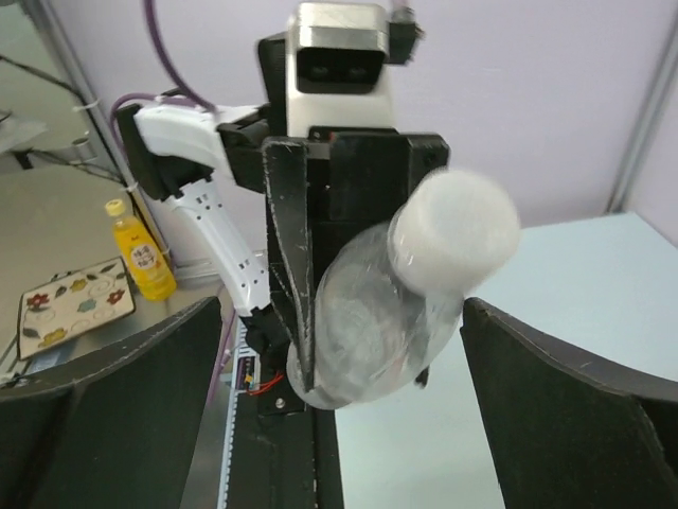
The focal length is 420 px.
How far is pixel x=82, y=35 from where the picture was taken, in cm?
63.0
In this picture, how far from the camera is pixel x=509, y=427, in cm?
10.6
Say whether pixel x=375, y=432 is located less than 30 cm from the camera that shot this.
no
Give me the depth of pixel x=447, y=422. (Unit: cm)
58.6
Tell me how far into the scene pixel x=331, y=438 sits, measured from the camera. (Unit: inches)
23.0
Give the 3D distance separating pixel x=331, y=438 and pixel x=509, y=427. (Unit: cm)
52.7
